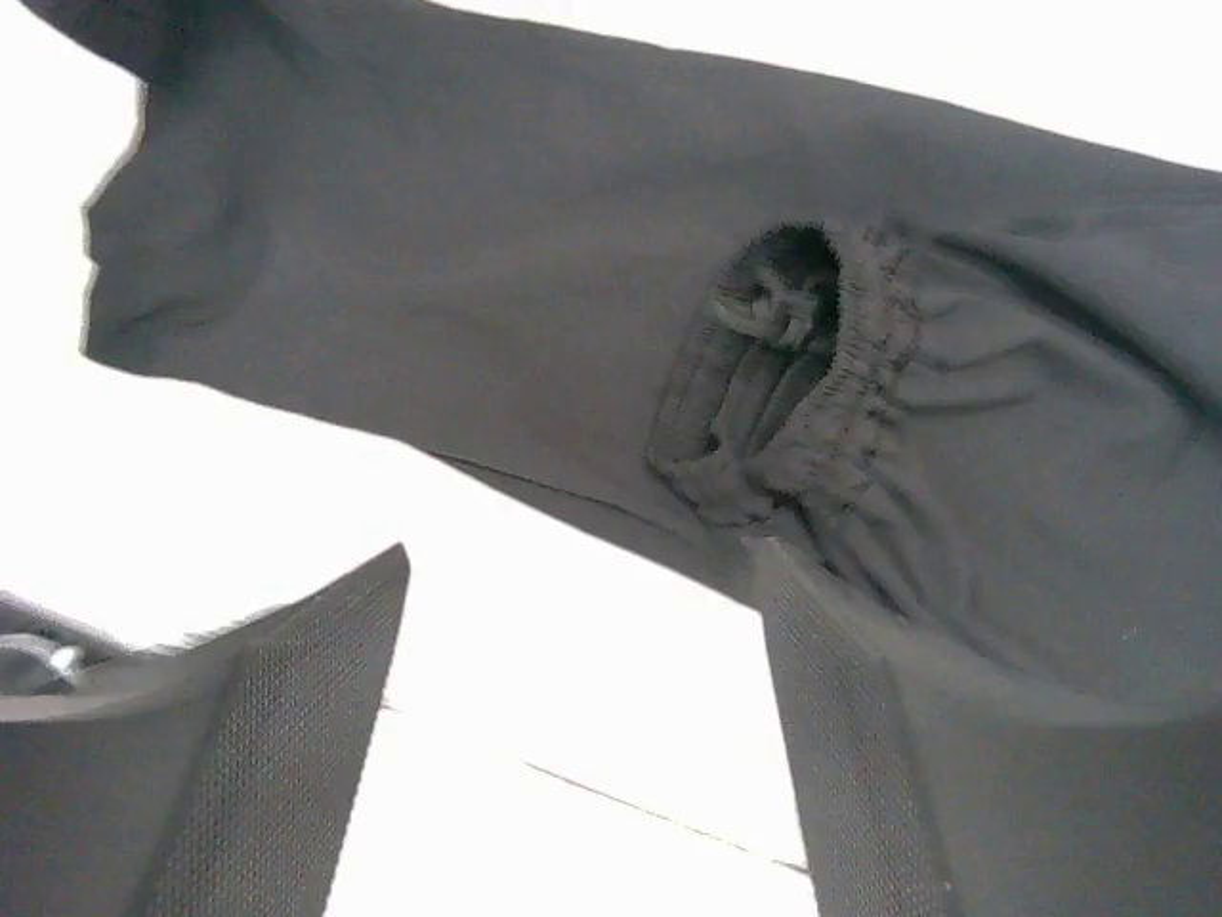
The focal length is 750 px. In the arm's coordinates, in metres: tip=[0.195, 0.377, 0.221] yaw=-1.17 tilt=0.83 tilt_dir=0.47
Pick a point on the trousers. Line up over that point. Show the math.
Trousers: pixel (476, 249)
Where the gripper would land: (632, 478)
Offset right in the image ~ -0.075 m
Offset up in the image ~ 0.109 m
Image right, in the arm's axes = (cos(yaw), sin(yaw)) = (cos(-1.17), sin(-1.17)) = (0.390, -0.921)
Image up, in the arm's axes = (-sin(yaw), cos(yaw)) = (0.921, 0.390)
Move = offset right * image right + offset up * image up = -0.075 * (0.390, -0.921) + 0.109 * (0.921, 0.390) = (0.071, 0.112) m
Goal = tip + move = (0.195, 0.377) + (0.071, 0.112) = (0.266, 0.489) m
Length of the move = sqrt(0.071**2 + 0.112**2) = 0.133 m
Already lined up (within 0.02 m)? 0.133 >= 0.02, so no
